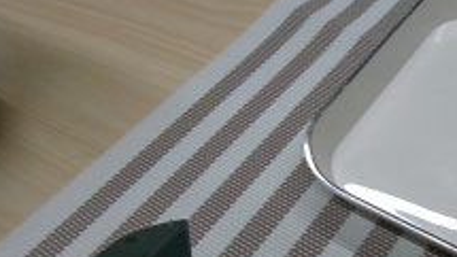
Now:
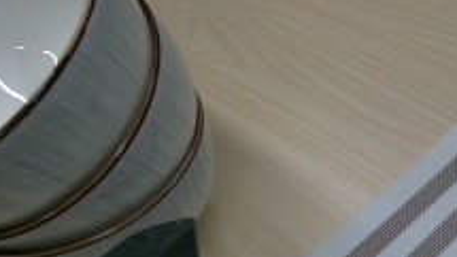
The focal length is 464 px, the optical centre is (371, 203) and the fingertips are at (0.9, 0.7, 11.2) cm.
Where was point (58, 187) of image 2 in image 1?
out of view
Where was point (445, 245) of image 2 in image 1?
[271, 101]
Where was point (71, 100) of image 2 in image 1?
out of view
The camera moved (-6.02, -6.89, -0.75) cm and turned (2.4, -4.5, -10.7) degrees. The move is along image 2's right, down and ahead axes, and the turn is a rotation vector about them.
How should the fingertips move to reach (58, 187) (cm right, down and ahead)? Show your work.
Same point in image 1: out of view, so can't triangulate
Depth by eye: about 14.5 cm
Right of the camera = (x - centre x) * depth / focal length = (58 - 371) * 14.5 / 464 = -9.8 cm
Down from the camera = (y - centre y) * depth / focal length = (187 - 203) * 14.5 / 464 = -0.5 cm
Offset = (right, down, depth) - fingertips = (-9.8, -0.5, 14.5) - (0.9, 0.7, 11.2) = (-10.7, -1.2, 3.3) cm
Is that point where the fingertips would close? no
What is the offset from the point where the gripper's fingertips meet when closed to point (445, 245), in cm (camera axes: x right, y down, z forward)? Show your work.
Same point in image 1: (271, 101)
Lens distortion: small
Without the rotation = (271, 101) rotated by (-2.4, 4.5, 10.7) degrees = (327, 109)
Parallax in y = 109 - 245 = -136 px
Pixels from centre = 109 - 203 = -94 px
Depth = (focal length * move down - pixels from centre * move ahead) / parallax = (464 * (-6.89) - (-94) * (-0.75)) / (-136) = (-3196.96 - 70.5) / (-136) = -3267.46 / (-136) = 24.0 cm
Right of the camera = (x - centre x) * depth / focal length = (445 - 371) * 24.0 / 464 = 3.8 cm
Down from the camera = (y - centre y) * depth / focal length = (245 - 203) * 24.0 / 464 = 2.2 cm
Offset = (right, down, depth) - fingertips = (3.8, 2.2, 24.0) - (0.9, 0.7, 11.2) = (2.9, 1.5, 12.8) cm
Is that point where the fingertips would close? no
